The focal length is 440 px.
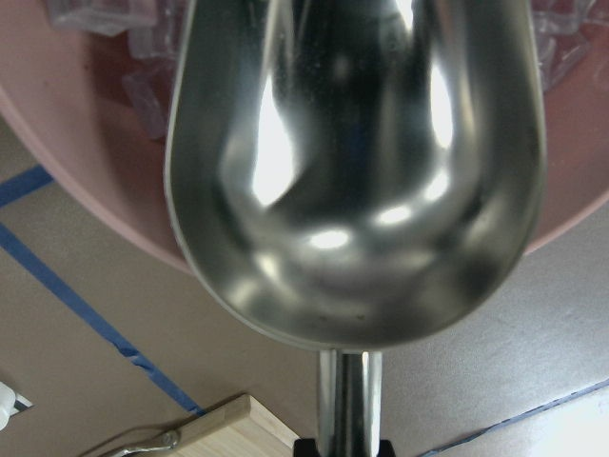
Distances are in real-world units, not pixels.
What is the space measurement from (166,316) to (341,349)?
0.19 metres

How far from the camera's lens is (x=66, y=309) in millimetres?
252

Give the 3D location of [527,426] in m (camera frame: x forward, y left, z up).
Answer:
(0.428, -0.217, -0.194)

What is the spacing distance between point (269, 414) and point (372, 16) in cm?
30.7

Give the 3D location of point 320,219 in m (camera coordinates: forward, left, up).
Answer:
(0.107, -0.004, 0.002)

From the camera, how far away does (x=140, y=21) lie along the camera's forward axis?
0.397ft

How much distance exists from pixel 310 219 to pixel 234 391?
25.1 centimetres

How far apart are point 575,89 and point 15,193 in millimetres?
241

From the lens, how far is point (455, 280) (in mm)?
110

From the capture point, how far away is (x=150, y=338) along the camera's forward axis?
27.6 centimetres

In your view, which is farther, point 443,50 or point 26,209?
point 26,209

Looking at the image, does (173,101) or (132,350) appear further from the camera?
(132,350)

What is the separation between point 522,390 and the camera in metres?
0.39

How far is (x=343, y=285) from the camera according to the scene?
10.7cm

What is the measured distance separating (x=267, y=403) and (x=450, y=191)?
0.28 m

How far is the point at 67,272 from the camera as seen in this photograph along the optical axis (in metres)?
0.24

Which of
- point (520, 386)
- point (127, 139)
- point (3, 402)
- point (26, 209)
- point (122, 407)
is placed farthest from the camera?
point (520, 386)

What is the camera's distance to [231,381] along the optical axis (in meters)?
0.31

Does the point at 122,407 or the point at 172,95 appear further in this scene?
the point at 122,407

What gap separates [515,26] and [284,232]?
0.253 feet

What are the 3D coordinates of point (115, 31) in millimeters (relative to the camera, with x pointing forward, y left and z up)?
(122, 53, 54)

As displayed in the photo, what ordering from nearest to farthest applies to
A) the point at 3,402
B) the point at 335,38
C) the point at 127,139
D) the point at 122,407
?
the point at 335,38
the point at 127,139
the point at 3,402
the point at 122,407

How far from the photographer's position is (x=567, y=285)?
1.047 ft
